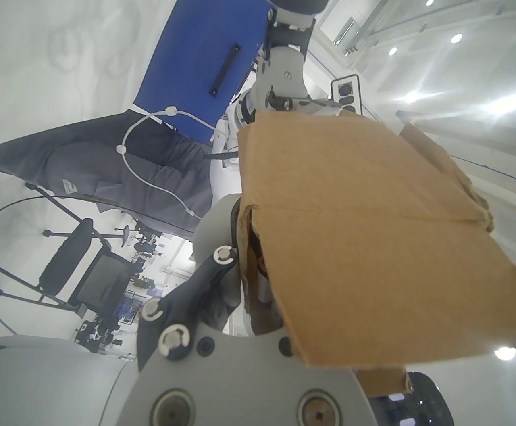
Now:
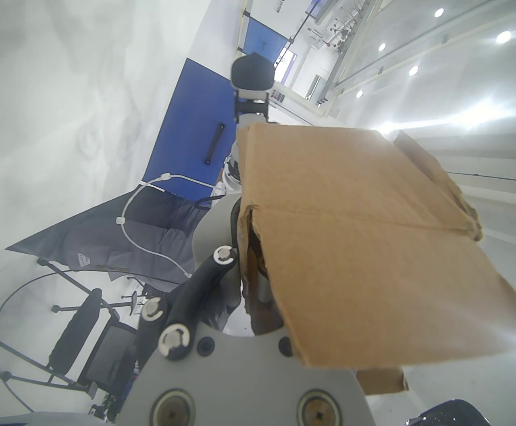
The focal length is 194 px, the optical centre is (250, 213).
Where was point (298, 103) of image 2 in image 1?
[324, 47]
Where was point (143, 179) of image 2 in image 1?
[135, 102]
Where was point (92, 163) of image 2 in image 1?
[69, 63]
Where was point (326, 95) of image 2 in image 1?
[357, 43]
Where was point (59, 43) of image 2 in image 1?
out of view
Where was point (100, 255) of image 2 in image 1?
[87, 184]
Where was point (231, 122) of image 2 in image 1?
[251, 47]
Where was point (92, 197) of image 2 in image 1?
[71, 110]
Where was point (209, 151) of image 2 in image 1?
[218, 79]
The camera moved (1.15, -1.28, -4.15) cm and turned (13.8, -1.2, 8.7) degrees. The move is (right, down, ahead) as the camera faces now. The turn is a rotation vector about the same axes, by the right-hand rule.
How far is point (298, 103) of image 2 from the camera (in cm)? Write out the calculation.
Match in image 1: (324, 47)
Lens distortion: too large to triangulate
Depth ≈ 588.8 cm
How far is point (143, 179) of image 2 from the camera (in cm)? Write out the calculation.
Match in image 1: (135, 102)
Lens distortion: small
With the camera's turn undone = (135, 102) rotated by (-13.8, 1.2, -8.7) degrees = (140, 174)
Disparity in y = 174 − 179 = -5 px, too small to triangulate
Depth ≈ 59.6 cm
